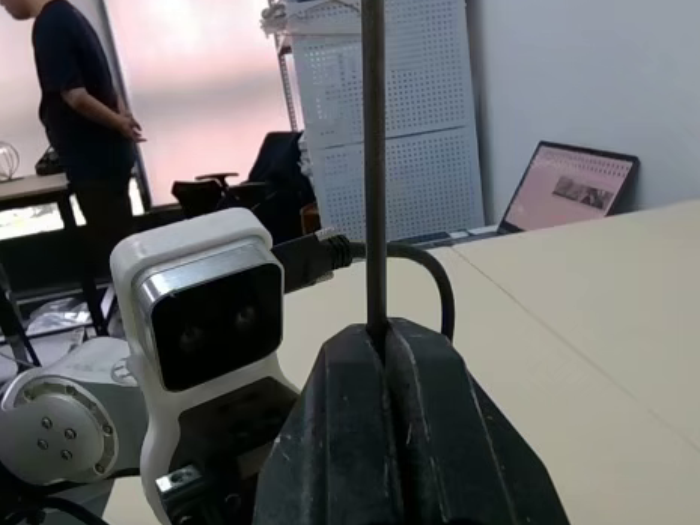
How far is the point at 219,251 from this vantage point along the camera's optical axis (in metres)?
0.171

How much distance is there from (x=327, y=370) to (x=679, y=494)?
1.088 ft

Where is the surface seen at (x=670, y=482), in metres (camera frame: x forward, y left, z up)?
(0.338, -0.181, -0.125)

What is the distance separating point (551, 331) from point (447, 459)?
1.645 feet

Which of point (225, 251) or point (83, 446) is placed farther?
point (83, 446)

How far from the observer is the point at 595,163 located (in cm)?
101.8

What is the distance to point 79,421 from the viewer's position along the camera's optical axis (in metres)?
0.233

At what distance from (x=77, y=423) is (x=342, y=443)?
0.207 metres

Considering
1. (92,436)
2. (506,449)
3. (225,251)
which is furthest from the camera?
(92,436)

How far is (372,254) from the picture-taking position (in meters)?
0.095

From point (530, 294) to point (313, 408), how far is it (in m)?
0.577

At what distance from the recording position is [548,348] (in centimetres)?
50.7

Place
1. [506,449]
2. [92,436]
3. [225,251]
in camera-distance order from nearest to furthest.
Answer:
[506,449] → [225,251] → [92,436]

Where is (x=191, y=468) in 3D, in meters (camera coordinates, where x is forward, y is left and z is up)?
(0.167, 0.046, -0.060)

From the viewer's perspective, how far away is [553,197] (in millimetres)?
1089

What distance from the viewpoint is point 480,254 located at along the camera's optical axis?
0.753 m

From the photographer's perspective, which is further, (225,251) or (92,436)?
(92,436)

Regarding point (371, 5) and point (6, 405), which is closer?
point (371, 5)

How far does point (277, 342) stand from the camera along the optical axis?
18.5cm

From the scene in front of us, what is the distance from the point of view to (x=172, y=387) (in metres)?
0.169

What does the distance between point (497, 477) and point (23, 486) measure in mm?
256

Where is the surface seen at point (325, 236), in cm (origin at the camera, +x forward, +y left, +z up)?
(21.6, 0.9, 0.9)

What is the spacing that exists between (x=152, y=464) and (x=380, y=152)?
132 mm
